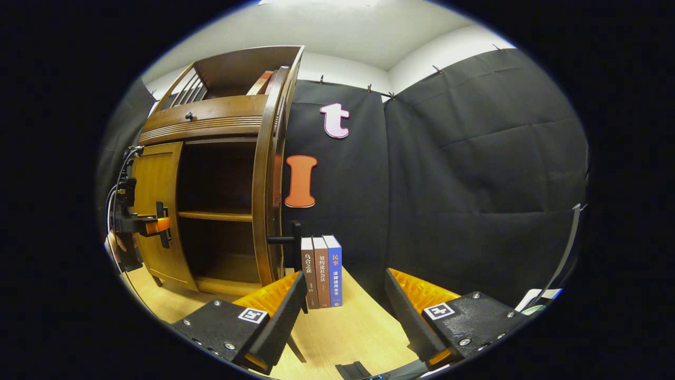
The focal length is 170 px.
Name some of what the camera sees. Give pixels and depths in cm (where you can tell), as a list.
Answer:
- worktop (359, 332)
- books (321, 272): 48.0 cm

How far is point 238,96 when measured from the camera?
35.8cm

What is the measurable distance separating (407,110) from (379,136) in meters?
0.304

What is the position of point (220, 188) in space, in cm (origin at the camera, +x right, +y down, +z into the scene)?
(-56.6, -2.8, 66.2)

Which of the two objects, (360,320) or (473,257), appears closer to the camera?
(360,320)

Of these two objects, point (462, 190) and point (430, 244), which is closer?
point (462, 190)

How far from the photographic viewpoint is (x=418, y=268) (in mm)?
768

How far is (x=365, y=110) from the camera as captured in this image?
1.091m

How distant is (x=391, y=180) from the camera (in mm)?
1076

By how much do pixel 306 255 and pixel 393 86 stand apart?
2.347 metres

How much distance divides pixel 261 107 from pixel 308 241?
51.6cm

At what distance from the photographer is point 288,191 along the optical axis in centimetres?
96.6

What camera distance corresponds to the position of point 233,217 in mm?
364

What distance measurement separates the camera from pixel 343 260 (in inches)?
39.38

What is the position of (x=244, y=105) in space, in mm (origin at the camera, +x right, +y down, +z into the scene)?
(-271, -284, 364)

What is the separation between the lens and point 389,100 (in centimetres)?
116.3

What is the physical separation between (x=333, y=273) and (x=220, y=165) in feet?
2.405

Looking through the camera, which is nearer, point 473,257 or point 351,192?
point 473,257
